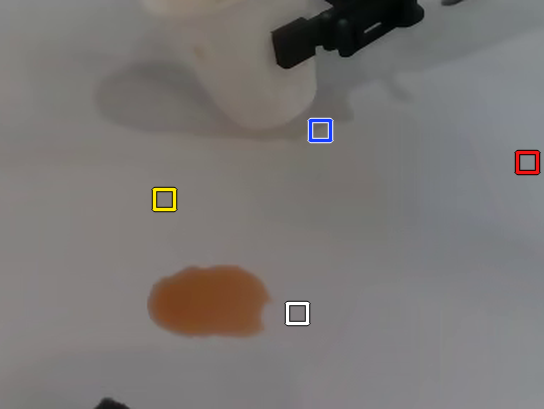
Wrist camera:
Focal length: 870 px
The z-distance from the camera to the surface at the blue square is 18.1 inches.
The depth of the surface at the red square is 18.8 inches.
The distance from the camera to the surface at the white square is 13.9 inches.
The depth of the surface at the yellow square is 15.4 inches.
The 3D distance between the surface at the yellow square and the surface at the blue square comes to 4.2 inches.
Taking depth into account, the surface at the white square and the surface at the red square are 7.5 inches apart.
